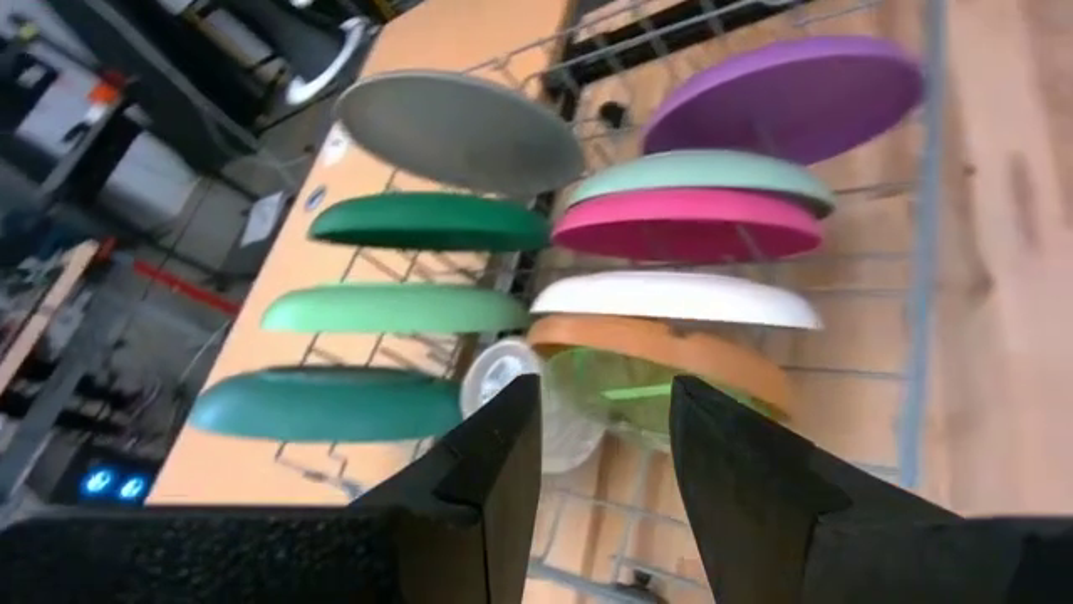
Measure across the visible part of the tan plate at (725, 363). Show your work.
Real size ~ 15.6 cm
Opposite edges: (535, 323), (789, 388)
Size in the image = sqrt((789 - 535)**2 + (388 - 323)**2) = 262 px
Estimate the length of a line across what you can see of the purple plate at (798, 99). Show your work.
Real size ~ 16.9 cm
Opposite edges: (664, 100), (919, 100)
Size in the image = 919 - 664 = 255 px
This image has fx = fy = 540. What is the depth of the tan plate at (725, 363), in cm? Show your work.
Distance from the camera = focal length * real size / size in the image = 540 * 15.6 / 262 = 32.2 cm
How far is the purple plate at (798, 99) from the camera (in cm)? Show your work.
Distance from the camera = focal length * real size / size in the image = 540 * 16.9 / 255 = 35.8 cm
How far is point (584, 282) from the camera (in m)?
0.332
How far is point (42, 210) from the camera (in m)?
2.715
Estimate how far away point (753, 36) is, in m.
0.659
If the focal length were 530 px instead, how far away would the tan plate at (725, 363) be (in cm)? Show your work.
Distance from the camera = focal length * real size / size in the image = 530 * 15.6 / 262 = 31.6 cm
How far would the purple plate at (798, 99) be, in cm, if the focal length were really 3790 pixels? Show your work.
Distance from the camera = focal length * real size / size in the image = 3790 * 16.9 / 255 = 251.2 cm
